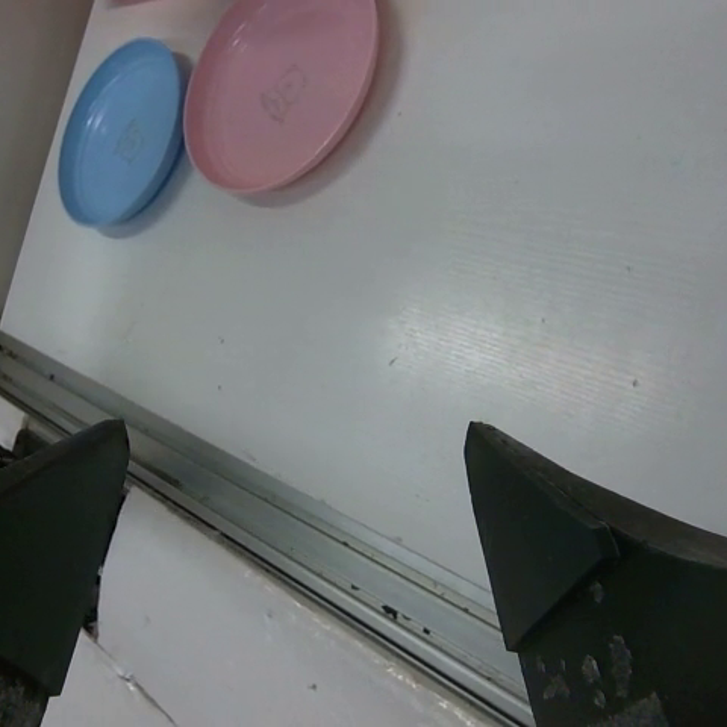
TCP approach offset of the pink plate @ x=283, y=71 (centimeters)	42.2
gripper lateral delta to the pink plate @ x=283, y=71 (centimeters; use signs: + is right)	-2.4
